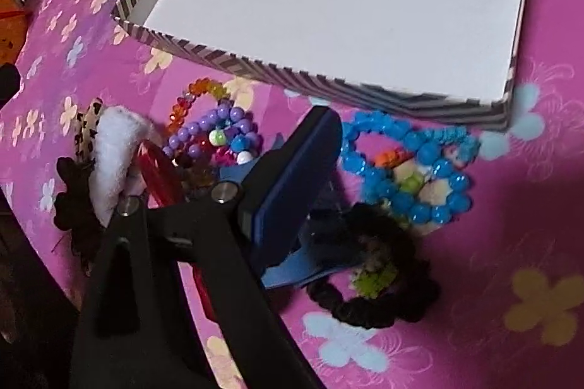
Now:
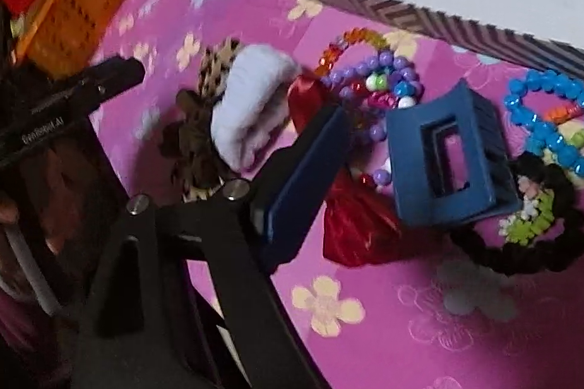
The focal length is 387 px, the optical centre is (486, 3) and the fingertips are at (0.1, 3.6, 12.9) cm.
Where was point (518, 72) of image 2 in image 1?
[348, 114]
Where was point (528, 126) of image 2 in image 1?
[360, 174]
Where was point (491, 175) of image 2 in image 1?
[316, 234]
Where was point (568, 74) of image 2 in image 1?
[394, 114]
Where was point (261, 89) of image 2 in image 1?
[120, 154]
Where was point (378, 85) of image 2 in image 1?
[219, 141]
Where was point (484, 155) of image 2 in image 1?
[306, 215]
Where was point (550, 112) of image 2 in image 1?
[380, 157]
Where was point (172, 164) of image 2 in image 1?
[70, 234]
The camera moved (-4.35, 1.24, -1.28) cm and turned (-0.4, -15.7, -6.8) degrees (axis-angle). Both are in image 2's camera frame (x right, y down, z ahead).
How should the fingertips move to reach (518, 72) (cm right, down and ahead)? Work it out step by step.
Match in image 1: (348, 114)
Lens distortion: too large to triangulate
Depth by eye ≈ 21.9 cm
Right of the camera = (x - centre x) * depth / focal length = (518 - 486) * 21.9 / 387 = 1.8 cm
Down from the camera = (y - centre y) * depth / focal length = (72 - 3) * 21.9 / 387 = 3.9 cm
From the fingertips = (right, down, depth) - fingertips = (1.8, 3.9, 21.9) - (0.1, 3.6, 12.9) = (1.7, 0.3, 9.0) cm
Between the fingers? no
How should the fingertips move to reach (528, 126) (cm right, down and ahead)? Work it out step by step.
Match in image 1: (360, 174)
Lens distortion: too large to triangulate
Depth by eye ≈ 18.5 cm
Right of the camera ≈ 2.1 cm
Down from the camera ≈ 6.1 cm
From the fingertips = (right, down, depth) - fingertips = (2.1, 6.1, 18.5) - (0.1, 3.6, 12.9) = (2.0, 2.5, 5.6) cm
Between the fingers? no
